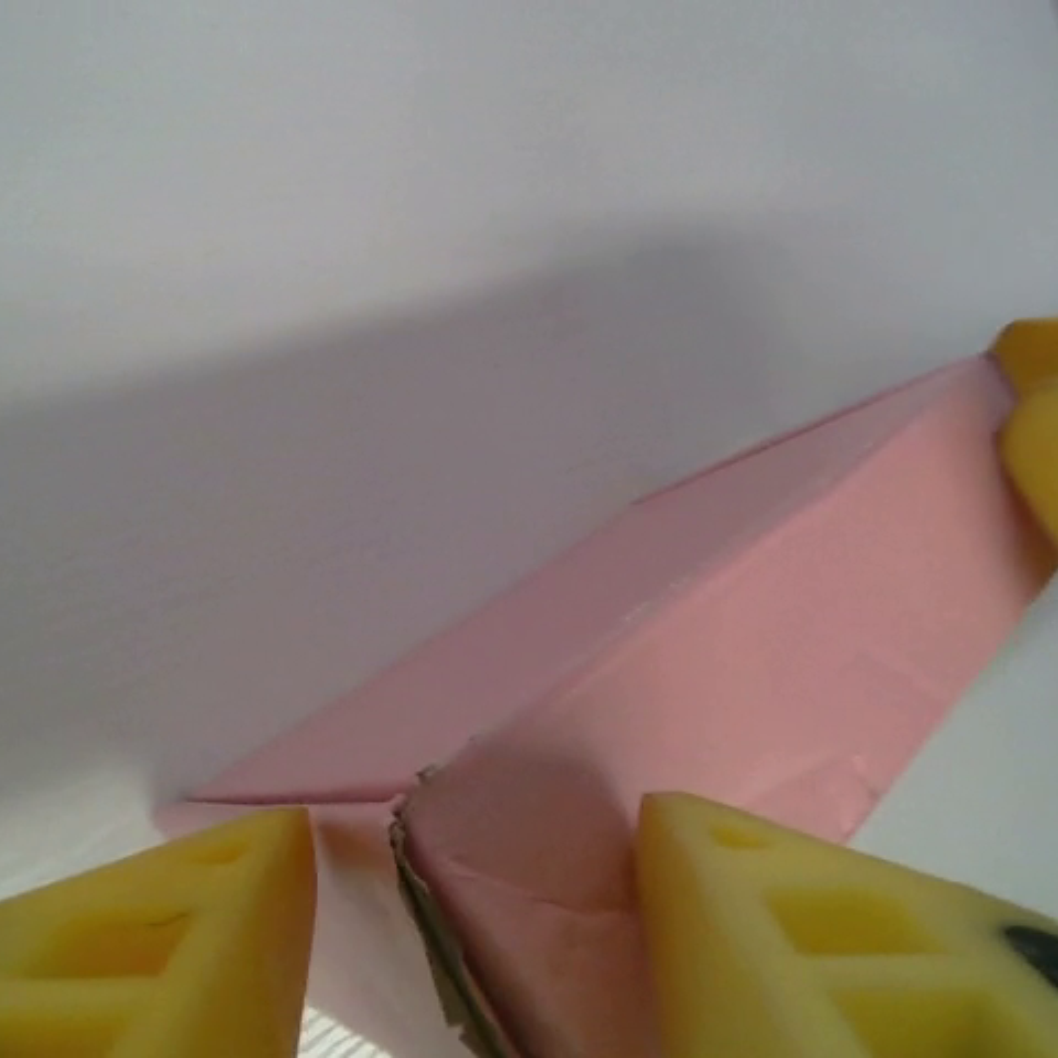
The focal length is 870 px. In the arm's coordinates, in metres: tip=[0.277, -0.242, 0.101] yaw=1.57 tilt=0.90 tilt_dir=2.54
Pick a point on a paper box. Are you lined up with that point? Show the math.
Paper box: at (754, 644)
Going straight down, the gripper lands at: (461, 849)
Offset right in the image: about 0.040 m
Offset up in the image: about 0.023 m
Image right, in the arm's axes = (cos(yaw), sin(yaw)) = (cos(1.57), sin(1.57)) = (0.001, 1.000)
Image up, in the arm's axes = (-sin(yaw), cos(yaw)) = (-1.000, 0.001)
Move = offset right * image right + offset up * image up = 0.040 * (0.001, 1.000) + 0.023 * (-1.000, 0.001) = (-0.023, 0.040) m
Target = tip + move = (0.277, -0.242) + (-0.023, 0.040) = (0.254, -0.202) m
Distance to move = sqrt((-0.023)^2 + 0.040^2) = 0.046 m
Lined up (within 0.02 m)? 0.046 >= 0.02, so no
